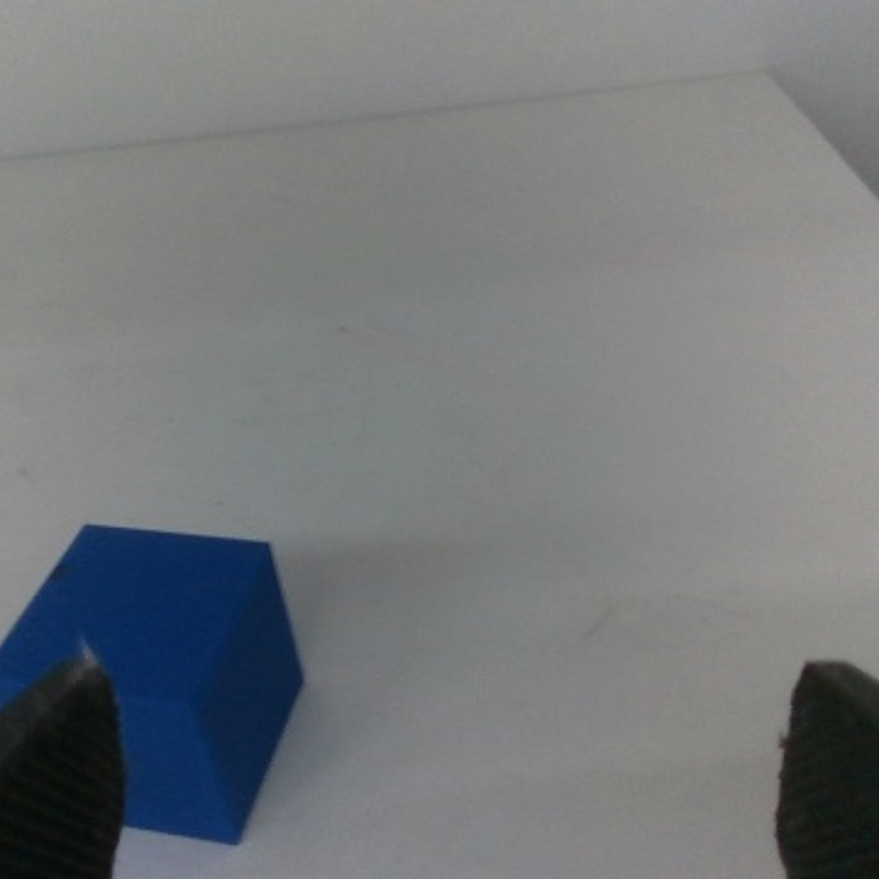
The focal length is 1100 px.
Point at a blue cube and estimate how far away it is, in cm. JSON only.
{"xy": [159, 599], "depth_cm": 24.5}
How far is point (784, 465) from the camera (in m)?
0.332
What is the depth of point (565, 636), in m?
0.288
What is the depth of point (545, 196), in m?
0.498
